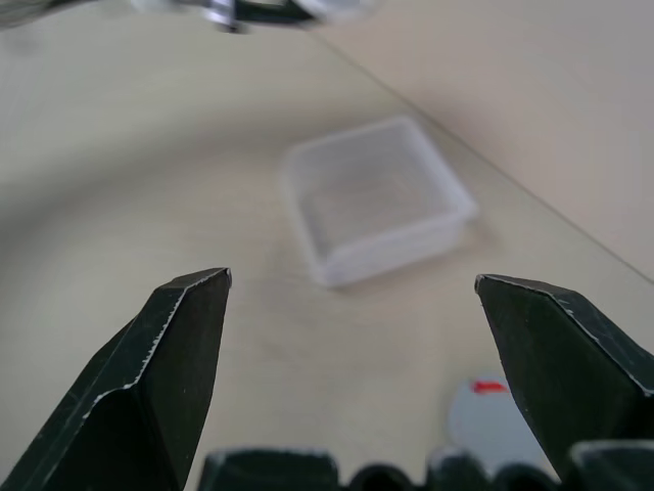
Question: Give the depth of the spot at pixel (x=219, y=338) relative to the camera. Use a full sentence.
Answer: The distance from the camera to the spot at pixel (x=219, y=338) comes out to 9 centimeters.

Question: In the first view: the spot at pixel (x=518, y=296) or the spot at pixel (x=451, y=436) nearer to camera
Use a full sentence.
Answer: Weighing the spot at pixel (x=518, y=296) against the spot at pixel (x=451, y=436) for camera distance, the nearer is the spot at pixel (x=518, y=296).

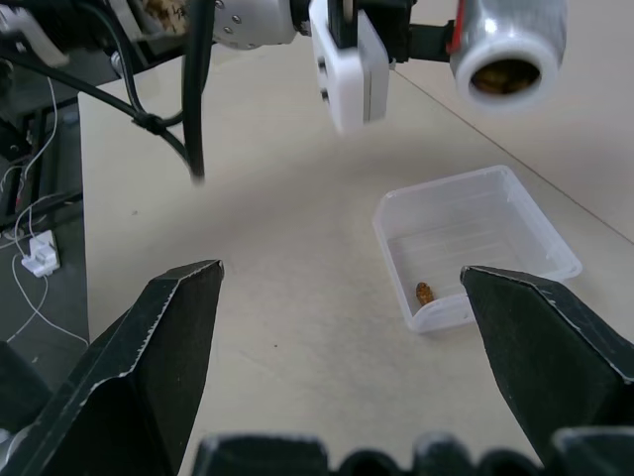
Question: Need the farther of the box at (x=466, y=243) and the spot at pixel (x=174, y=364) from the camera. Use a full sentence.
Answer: Of the box at (x=466, y=243) and the spot at pixel (x=174, y=364), the more remote from the camera is the box at (x=466, y=243).

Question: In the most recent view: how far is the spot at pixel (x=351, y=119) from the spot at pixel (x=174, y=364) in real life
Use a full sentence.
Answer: Going straight from the spot at pixel (x=174, y=364) to the spot at pixel (x=351, y=119) covers 15 centimeters.

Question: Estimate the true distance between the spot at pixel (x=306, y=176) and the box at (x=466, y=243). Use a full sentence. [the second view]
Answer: The box at (x=466, y=243) lies at a distance from the spot at pixel (x=306, y=176) of about 15 centimeters.

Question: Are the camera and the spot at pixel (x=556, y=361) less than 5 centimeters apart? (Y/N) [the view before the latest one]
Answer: N

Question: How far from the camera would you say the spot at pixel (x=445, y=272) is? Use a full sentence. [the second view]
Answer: Looking through the camera, the spot at pixel (x=445, y=272) is about 27 centimeters away.

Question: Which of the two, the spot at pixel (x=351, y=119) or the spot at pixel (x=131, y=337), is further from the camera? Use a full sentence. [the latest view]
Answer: Of the spot at pixel (x=351, y=119) and the spot at pixel (x=131, y=337), the one sitting further away is the spot at pixel (x=351, y=119).

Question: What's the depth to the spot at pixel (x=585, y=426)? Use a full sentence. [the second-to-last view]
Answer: The camera sees the spot at pixel (x=585, y=426) at a depth of 7 centimeters.

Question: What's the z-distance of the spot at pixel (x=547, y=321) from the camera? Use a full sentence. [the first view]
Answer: Looking through the camera, the spot at pixel (x=547, y=321) is about 7 centimeters away.

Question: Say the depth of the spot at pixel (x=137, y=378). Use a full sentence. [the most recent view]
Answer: The distance from the camera to the spot at pixel (x=137, y=378) is 6 centimeters.

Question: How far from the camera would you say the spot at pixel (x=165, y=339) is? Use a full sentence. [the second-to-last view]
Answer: The distance from the camera to the spot at pixel (x=165, y=339) comes out to 6 centimeters.

